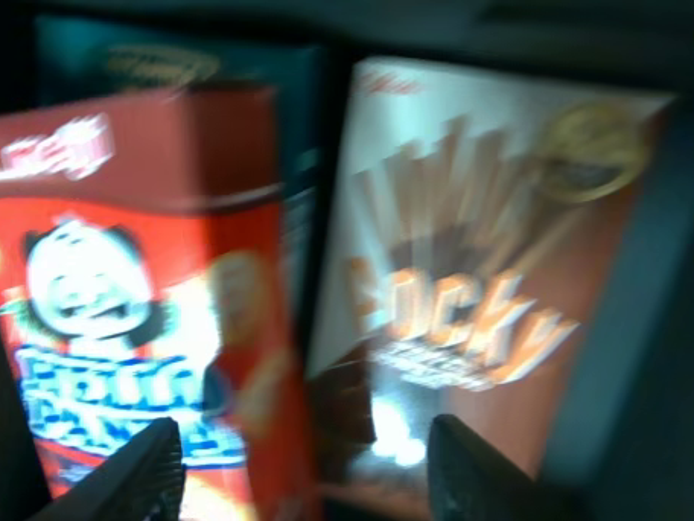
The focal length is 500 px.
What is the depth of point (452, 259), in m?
0.139
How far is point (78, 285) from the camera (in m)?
0.105
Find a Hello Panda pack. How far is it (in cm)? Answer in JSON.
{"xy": [117, 189], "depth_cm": 9.6}
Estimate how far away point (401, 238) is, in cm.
14.1
